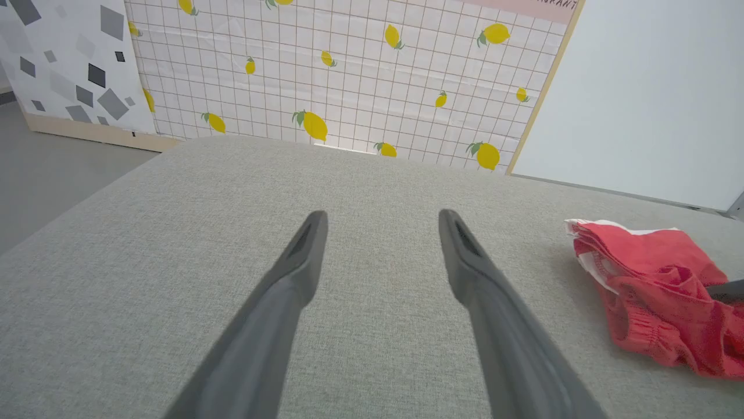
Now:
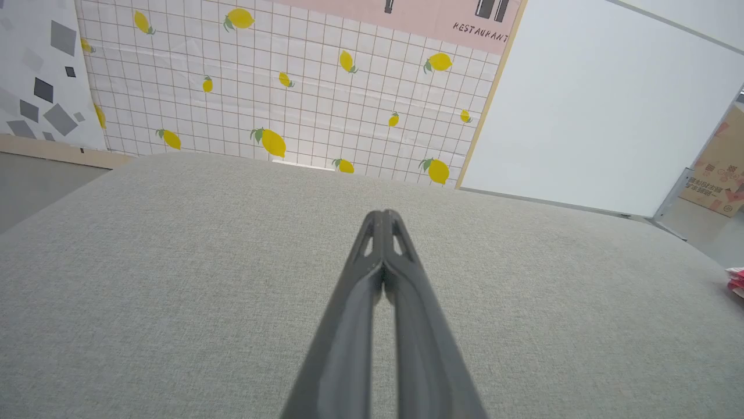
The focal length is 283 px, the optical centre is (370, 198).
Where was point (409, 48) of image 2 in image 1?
[462, 19]
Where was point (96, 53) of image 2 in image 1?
[143, 36]
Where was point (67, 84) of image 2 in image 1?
[118, 69]
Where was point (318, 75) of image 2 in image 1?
[361, 53]
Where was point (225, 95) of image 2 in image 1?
[267, 77]
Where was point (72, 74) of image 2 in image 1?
[121, 59]
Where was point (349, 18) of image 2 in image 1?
out of view
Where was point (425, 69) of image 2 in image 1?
[478, 42]
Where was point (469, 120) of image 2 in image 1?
[526, 99]
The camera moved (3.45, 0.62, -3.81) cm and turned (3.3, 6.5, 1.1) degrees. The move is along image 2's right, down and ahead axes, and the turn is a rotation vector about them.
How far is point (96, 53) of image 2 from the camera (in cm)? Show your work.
Match in image 1: (143, 36)
Lens distortion: too large to triangulate
Depth ~ 80.5 cm
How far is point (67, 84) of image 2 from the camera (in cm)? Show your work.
Match in image 1: (118, 69)
Lens distortion: too large to triangulate
Depth ~ 84.4 cm
